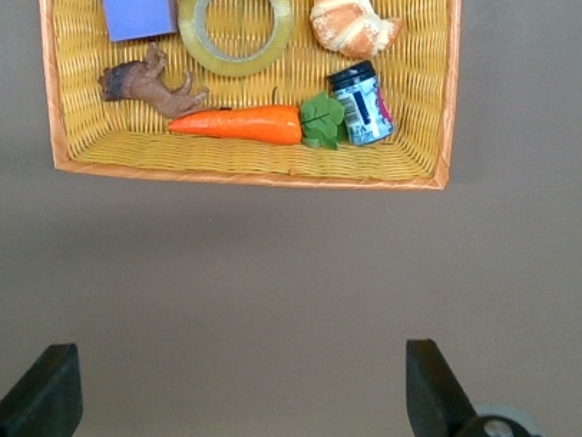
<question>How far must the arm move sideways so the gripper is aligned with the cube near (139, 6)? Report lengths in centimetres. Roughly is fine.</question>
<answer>left 12</answer>
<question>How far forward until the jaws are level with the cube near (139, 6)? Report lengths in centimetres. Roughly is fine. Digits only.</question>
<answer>38</answer>
